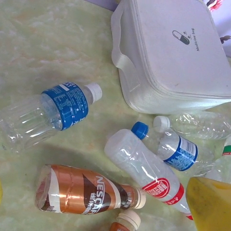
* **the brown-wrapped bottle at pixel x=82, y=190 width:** 0.05 m
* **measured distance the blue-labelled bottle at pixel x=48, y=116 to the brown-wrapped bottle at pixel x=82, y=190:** 0.10 m
